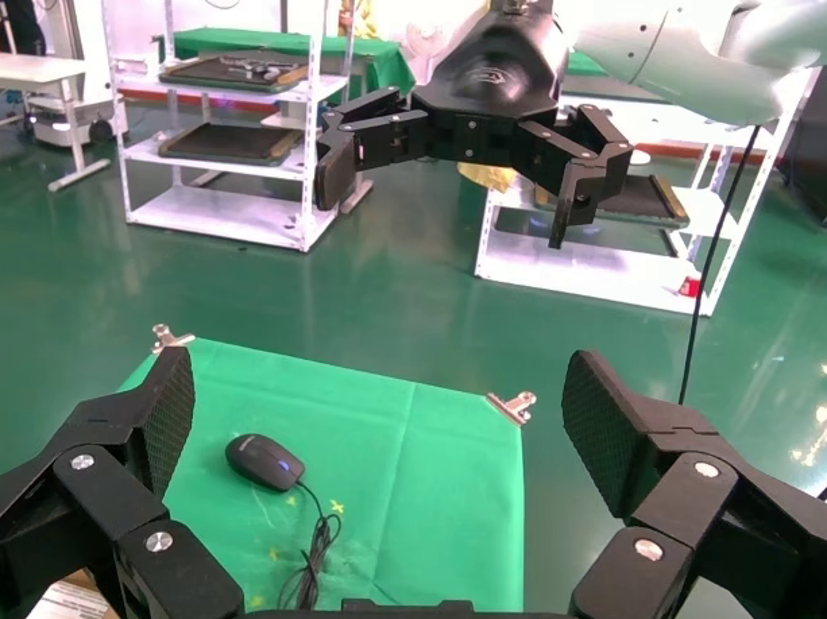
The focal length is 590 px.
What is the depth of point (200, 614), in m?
0.074
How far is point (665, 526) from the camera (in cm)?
9.0
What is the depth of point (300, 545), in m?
0.671
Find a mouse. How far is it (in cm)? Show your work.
Location: (259, 459)
Opposite edges: (251, 480), (276, 443)
Apparent size = √((276 - 251)² + (480 - 443)²) = 45 px
Actual size ≈ 5.5 cm
Depth = focal length × actual size / apparent size = 590 × 5.5 / 45 = 72.1 cm
